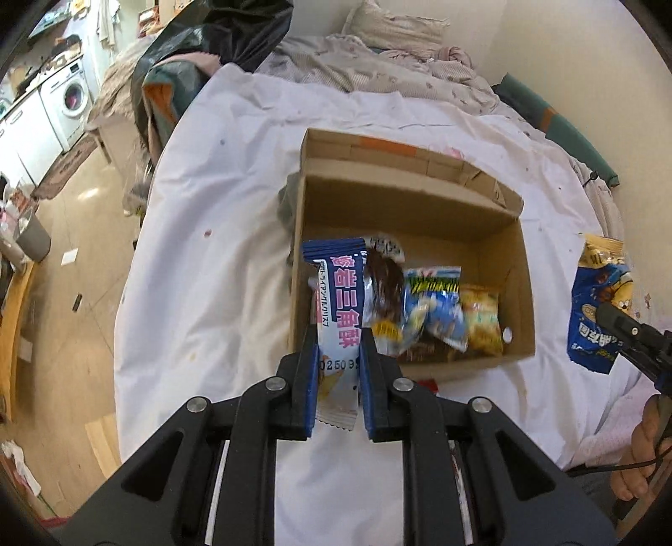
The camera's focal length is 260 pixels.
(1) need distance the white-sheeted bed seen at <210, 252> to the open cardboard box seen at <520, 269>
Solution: About 41.0 centimeters, straight-line.
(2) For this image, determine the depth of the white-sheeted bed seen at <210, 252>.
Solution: It's roughly 31.9 centimeters from the lens.
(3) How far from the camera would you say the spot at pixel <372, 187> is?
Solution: Close to 24.9 centimeters.
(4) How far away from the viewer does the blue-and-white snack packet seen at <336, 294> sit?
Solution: Estimated at 10.6 centimeters.
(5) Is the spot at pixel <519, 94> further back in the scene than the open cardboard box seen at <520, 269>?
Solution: Yes
